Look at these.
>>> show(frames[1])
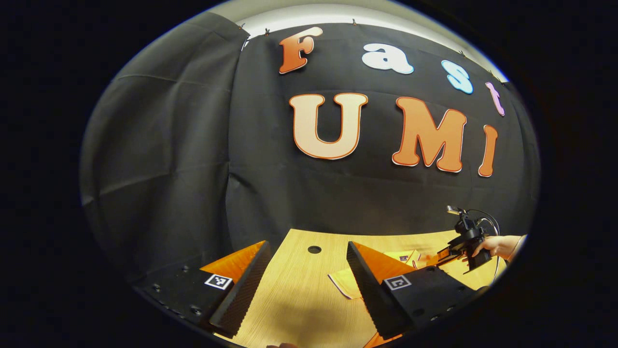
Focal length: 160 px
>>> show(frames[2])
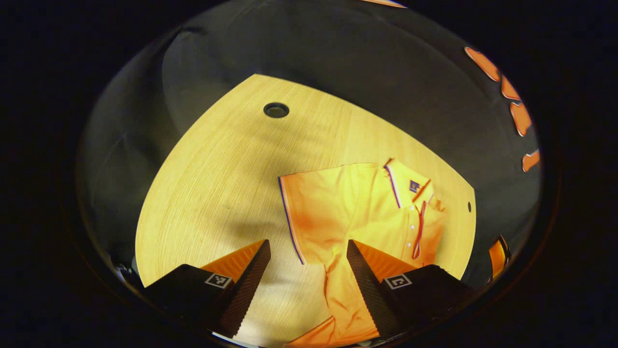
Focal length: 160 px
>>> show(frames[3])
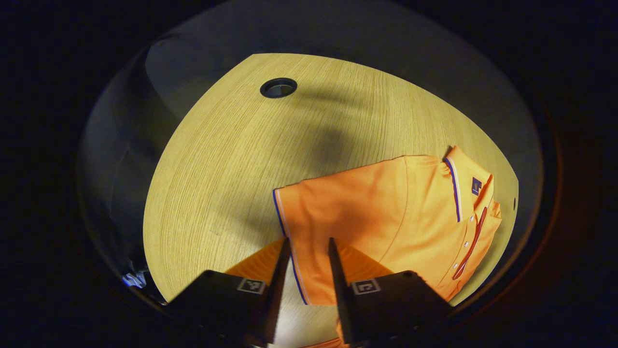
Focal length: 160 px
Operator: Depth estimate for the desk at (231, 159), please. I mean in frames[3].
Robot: 166 mm
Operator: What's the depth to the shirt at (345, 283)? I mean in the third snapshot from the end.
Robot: 365 mm
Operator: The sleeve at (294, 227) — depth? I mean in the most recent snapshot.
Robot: 151 mm
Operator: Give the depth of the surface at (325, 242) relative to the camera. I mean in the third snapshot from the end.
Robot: 609 mm
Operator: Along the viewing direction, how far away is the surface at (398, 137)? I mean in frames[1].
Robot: 519 mm
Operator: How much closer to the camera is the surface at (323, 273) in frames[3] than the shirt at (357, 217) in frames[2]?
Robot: 113 mm
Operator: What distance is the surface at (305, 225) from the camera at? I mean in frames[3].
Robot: 152 mm
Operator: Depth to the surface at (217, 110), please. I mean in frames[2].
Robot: 263 mm
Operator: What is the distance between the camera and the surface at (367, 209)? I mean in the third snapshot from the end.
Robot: 638 mm
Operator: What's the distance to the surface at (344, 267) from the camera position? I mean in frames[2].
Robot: 210 mm
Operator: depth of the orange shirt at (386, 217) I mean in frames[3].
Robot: 149 mm
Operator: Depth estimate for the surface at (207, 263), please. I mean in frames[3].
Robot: 134 mm
